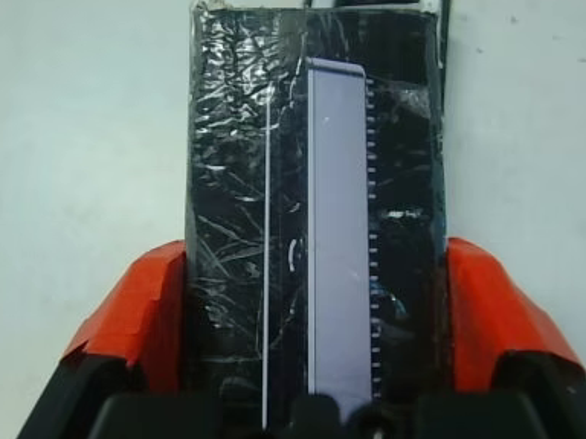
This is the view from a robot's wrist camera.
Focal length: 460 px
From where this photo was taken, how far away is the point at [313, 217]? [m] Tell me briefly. Approximately 0.110 metres.
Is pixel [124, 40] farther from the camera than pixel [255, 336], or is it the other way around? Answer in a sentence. That would be pixel [124, 40].
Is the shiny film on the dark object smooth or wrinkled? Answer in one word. Wrinkled
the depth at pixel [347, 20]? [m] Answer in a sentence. That's 0.127 metres.
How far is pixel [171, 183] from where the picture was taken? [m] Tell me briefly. Close to 0.162 metres.
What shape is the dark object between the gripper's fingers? A tall rectangle
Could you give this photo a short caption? A dark, shiny-wrapped rectangular object sits between two red-orange gripper fingers on a pale surface.
